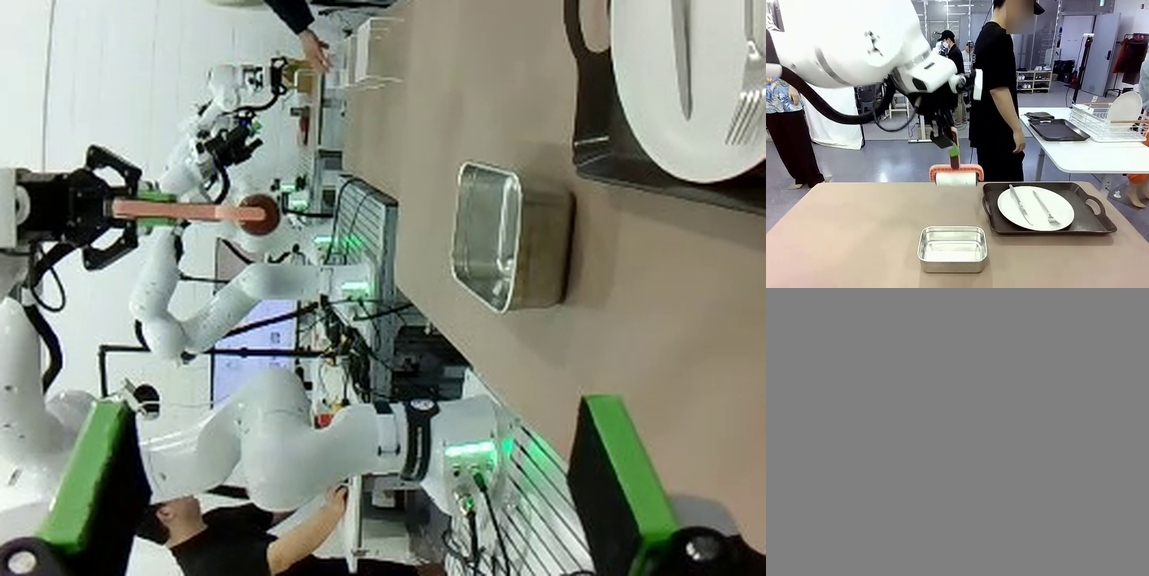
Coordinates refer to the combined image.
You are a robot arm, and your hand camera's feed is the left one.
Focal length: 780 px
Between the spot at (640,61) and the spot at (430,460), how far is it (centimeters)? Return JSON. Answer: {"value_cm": 79.8}
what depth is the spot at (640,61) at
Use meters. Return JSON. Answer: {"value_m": 0.525}
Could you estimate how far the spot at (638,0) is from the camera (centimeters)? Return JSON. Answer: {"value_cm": 52.2}
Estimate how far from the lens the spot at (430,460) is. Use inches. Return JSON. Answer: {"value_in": 46.8}
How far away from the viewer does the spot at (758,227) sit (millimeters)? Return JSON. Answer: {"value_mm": 430}
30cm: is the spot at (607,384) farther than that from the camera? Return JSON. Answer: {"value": true}
